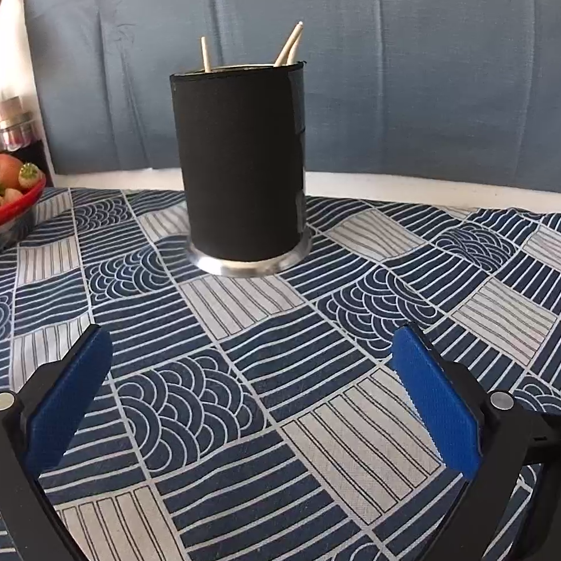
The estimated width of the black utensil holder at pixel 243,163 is 4in.
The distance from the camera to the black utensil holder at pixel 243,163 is 10in.
